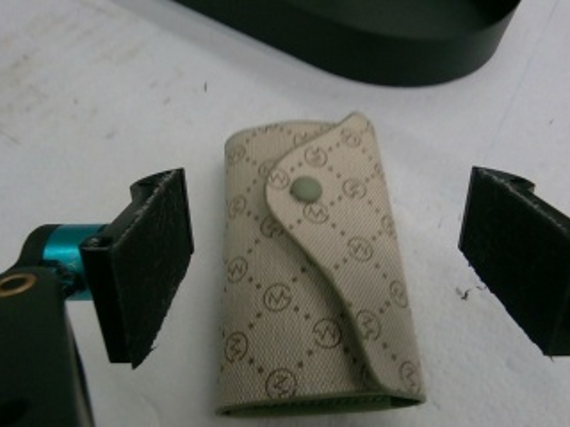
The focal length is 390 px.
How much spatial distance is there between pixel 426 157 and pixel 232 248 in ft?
0.345

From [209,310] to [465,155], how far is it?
0.136m

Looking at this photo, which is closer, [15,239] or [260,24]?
[15,239]

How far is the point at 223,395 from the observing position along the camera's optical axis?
10.8 cm

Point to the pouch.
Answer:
(319, 285)

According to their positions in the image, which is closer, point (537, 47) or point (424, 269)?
point (424, 269)

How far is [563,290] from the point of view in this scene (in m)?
0.073

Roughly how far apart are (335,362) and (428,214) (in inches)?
3.34

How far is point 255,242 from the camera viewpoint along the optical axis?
0.127m

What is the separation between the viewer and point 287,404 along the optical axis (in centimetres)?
11.9

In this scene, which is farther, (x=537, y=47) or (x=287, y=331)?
(x=537, y=47)

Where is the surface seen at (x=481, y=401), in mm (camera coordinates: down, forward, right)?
(62, 124, 64)

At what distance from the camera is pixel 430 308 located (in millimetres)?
141

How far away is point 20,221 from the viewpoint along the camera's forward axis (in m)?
0.156

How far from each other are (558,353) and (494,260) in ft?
0.080

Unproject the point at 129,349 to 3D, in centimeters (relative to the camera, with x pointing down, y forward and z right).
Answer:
(2.6, 7.5, -3.0)

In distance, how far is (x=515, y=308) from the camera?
8.7 centimetres

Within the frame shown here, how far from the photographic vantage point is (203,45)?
221 mm
